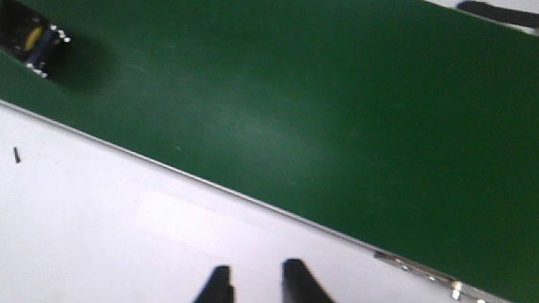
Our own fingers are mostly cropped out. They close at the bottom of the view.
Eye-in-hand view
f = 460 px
<question>how much to move the arm left or right and up or down so it lines up with the green conveyor belt</question>
<answer>Shift it 73 mm right and 8 mm up.</answer>
<question>What distance along the pointing axis separates the jaws from the green conveyor belt?</question>
<answer>Approximately 165 mm.</answer>
